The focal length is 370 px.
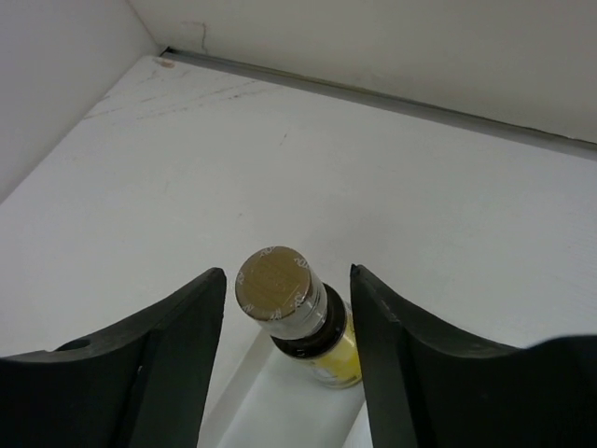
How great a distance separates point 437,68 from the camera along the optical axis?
319mm

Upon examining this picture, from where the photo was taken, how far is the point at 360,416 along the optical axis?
228 millimetres

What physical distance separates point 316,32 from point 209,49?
18.1 centimetres

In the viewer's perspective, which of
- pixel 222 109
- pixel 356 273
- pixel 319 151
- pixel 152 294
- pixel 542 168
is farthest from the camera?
pixel 222 109

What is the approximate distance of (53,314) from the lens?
34.0cm

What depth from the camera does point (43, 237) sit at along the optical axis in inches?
15.44

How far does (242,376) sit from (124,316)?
12.6cm

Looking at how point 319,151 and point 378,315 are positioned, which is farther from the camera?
point 319,151

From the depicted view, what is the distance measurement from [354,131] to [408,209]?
0.334ft

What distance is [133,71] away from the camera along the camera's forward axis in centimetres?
50.4

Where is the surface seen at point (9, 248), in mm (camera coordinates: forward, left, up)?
(398, 317, -24)

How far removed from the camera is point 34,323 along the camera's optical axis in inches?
13.37

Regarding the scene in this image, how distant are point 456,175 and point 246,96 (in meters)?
0.246

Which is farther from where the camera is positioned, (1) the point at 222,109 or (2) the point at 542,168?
(1) the point at 222,109

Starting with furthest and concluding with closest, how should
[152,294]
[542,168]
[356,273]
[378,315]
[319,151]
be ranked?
[319,151] → [152,294] → [542,168] → [356,273] → [378,315]

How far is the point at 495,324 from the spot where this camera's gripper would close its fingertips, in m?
0.170

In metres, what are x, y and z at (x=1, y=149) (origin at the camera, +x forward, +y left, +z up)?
(0.429, 0.352, 0.090)

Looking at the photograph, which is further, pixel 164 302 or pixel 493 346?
pixel 164 302

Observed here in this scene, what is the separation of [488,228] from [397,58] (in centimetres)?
17.2

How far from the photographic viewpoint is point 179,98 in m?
0.448

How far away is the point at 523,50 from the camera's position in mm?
268

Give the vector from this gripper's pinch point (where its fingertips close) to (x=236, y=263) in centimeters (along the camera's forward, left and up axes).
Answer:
(16.6, 4.9, -1.2)

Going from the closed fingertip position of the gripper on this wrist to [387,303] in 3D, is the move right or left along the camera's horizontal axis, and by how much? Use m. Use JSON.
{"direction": "right", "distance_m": 0.029}

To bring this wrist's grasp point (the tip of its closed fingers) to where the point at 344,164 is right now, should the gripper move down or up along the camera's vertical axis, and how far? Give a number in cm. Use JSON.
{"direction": "up", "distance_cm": 7.6}

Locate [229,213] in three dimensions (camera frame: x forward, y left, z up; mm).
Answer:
(344, 65, 13)

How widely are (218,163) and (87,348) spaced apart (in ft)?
1.059

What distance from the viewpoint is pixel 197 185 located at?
0.372 meters
